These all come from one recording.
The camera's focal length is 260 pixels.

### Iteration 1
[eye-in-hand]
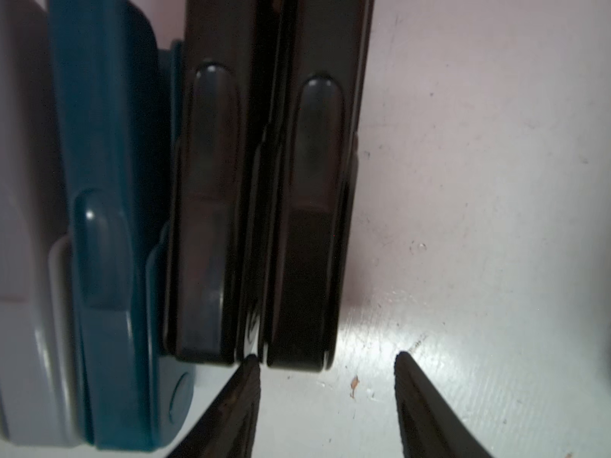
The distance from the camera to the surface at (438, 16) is ninety-five millimetres.
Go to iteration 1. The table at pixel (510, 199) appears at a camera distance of one hundred five millimetres.

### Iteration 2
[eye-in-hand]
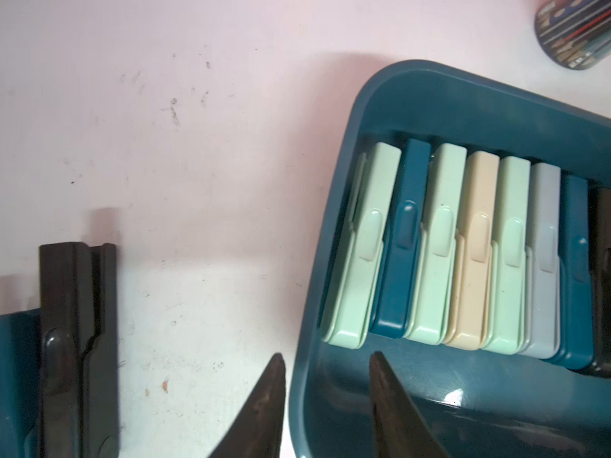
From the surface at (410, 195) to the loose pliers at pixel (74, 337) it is two hundred thirty-three millimetres.
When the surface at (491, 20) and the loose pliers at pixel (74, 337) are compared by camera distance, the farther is the surface at (491, 20).
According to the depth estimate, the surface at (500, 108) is one hundred sixty-eight millimetres from the camera.
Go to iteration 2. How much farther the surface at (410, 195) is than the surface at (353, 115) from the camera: thirty-five millimetres.
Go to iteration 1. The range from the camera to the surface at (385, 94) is one hundred millimetres.
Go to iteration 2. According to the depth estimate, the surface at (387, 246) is one hundred eighty-four millimetres from the camera.
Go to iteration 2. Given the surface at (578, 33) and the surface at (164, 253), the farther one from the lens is the surface at (578, 33).
